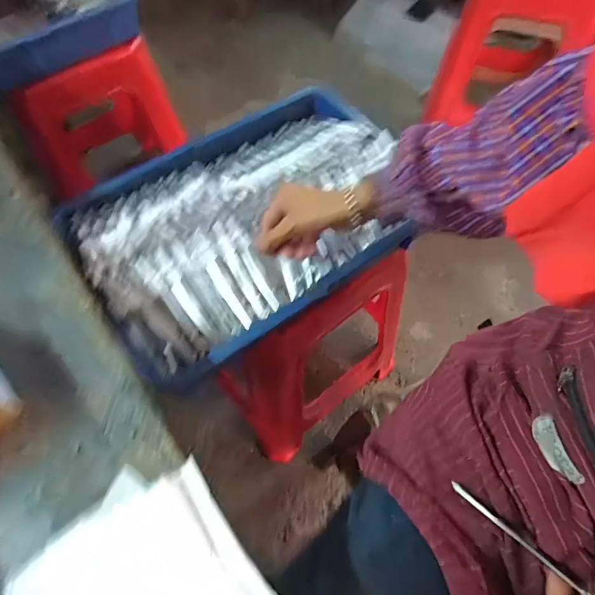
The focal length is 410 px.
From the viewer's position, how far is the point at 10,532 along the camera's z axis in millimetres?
255

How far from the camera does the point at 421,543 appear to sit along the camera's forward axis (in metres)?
0.309

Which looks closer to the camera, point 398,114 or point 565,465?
point 565,465

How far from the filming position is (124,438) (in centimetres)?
28.0

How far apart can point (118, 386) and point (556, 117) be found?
0.382m

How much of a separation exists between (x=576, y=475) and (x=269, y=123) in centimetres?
52.2

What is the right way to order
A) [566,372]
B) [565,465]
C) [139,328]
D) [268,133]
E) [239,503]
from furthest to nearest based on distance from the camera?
[239,503]
[268,133]
[139,328]
[566,372]
[565,465]

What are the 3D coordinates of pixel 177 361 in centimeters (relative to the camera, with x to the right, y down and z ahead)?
(-12.4, 6.6, 42.4)

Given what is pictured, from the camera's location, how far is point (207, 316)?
1.443 feet

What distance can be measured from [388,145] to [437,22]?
3.566 feet

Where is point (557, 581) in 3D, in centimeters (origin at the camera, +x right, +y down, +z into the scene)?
(18.0, 19.6, 28.4)

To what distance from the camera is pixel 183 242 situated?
0.461 m

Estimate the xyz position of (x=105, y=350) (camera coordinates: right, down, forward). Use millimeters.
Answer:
(-144, 40, 308)

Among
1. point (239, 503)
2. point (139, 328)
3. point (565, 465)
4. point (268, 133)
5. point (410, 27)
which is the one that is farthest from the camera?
point (410, 27)

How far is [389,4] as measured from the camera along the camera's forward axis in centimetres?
127.6

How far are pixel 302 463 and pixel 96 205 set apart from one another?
0.651 meters

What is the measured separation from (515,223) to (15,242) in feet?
1.366

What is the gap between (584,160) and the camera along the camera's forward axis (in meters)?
0.239

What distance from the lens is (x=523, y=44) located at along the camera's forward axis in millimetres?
1068

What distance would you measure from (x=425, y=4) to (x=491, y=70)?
45.0 centimetres

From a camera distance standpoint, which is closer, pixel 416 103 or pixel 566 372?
pixel 566 372

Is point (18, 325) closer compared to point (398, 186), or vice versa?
point (18, 325)

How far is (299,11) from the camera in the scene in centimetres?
181.7
